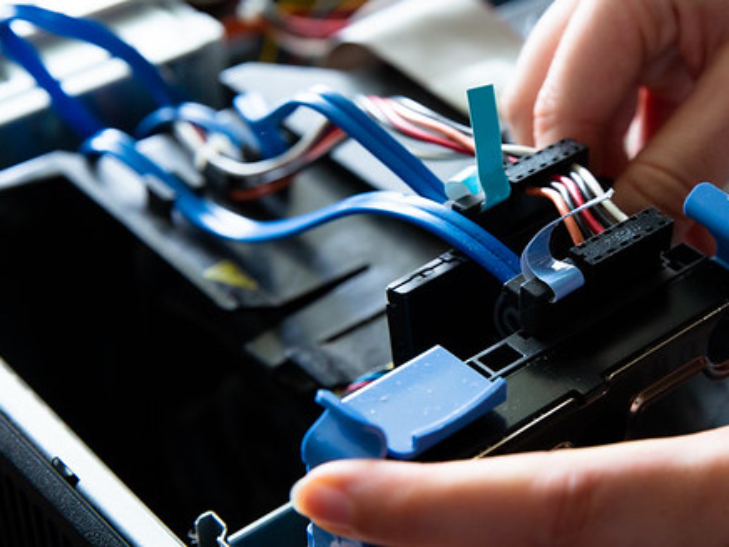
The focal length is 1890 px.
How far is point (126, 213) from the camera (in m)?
0.631
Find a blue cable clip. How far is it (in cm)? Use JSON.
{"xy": [726, 231], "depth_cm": 51.5}
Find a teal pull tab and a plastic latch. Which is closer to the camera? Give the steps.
Teal pull tab: pixel (487, 144), depth ≈ 52.6 cm
Plastic latch: pixel (402, 410), depth ≈ 47.0 cm
Comparison: 47.0 < 52.6
Answer: plastic latch
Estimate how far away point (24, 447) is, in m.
0.517
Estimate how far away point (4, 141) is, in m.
0.669
